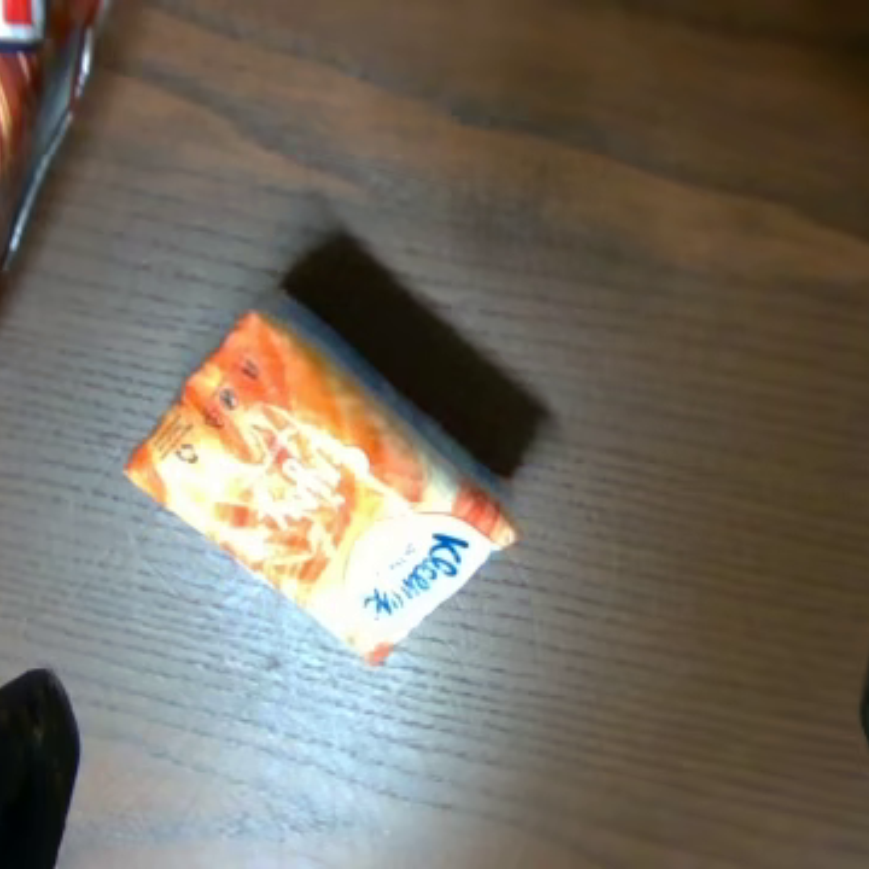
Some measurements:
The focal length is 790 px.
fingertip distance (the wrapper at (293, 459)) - 0.08 metres
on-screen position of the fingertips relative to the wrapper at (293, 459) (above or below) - below
